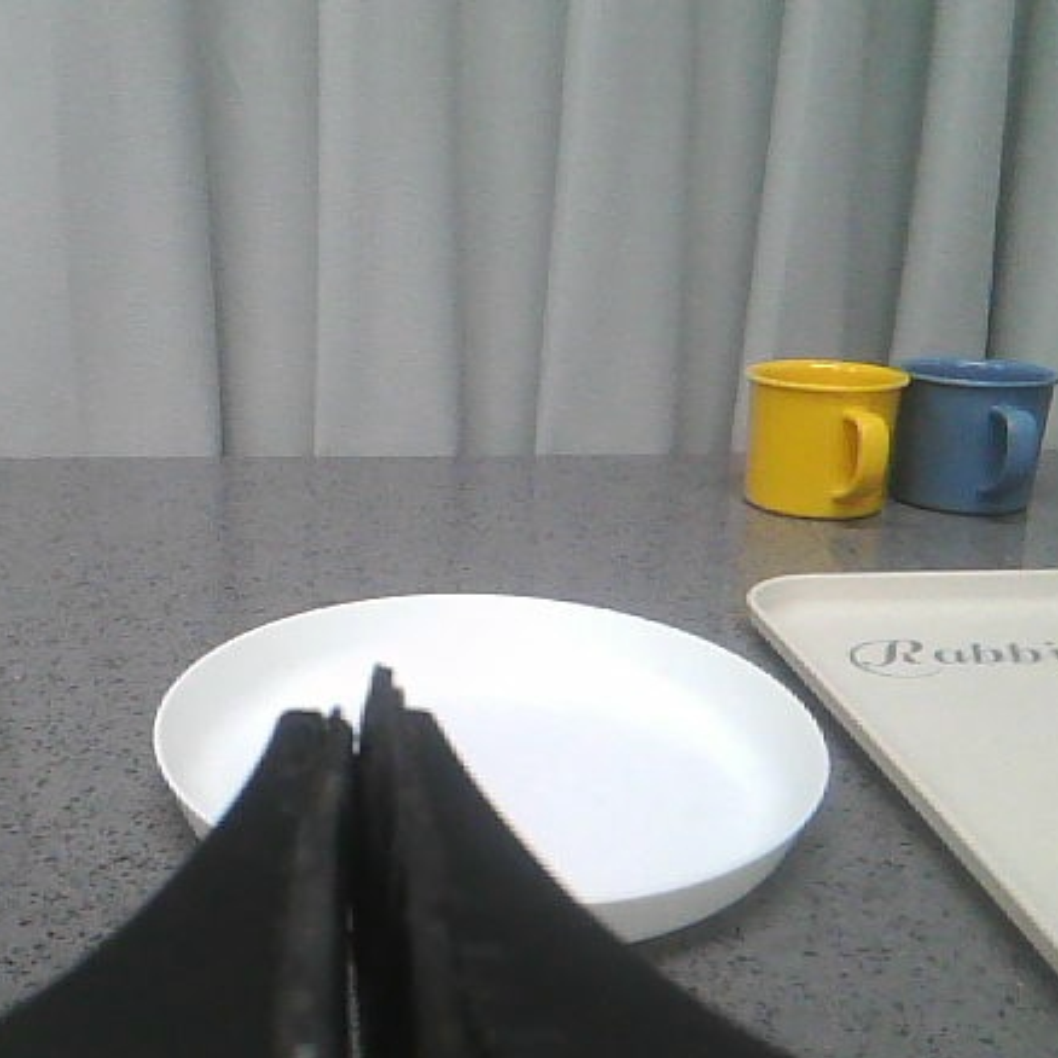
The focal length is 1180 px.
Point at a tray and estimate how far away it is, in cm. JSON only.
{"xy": [979, 682], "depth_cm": 39.7}
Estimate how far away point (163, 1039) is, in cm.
6.2
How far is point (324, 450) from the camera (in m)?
0.721
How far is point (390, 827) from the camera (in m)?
0.098
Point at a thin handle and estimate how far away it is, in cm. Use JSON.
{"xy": [873, 436], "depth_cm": 55.3}
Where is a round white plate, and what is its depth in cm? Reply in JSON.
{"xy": [658, 771], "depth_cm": 34.6}
